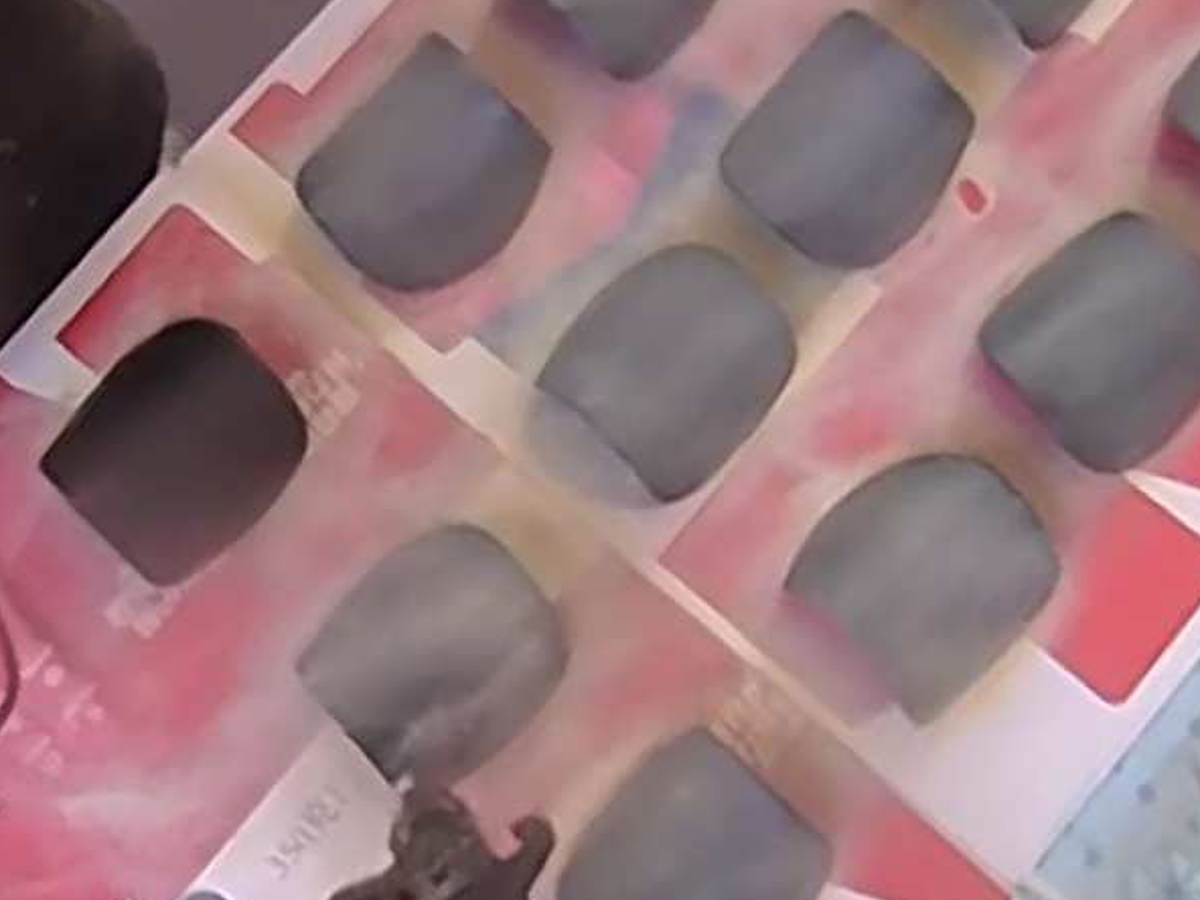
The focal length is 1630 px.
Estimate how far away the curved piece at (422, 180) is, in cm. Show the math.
Edges: (508, 101), (347, 262)
Physical span ≈ 9.9 cm
Span in the image = √((508 - 347)² + (262 - 101)²) = 228 px
Depth = focal length × physical span / span in the image = 1630 × 9.9 / 228 = 70.8 cm
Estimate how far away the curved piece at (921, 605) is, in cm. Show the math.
Edges: (846, 648), (1012, 487)
Physical span ≈ 9.2 cm
Span in the image = √((1012 - 846)² + (648 - 487)²) = 231 px
Depth = focal length × physical span / span in the image = 1630 × 9.2 / 231 = 64.9 cm
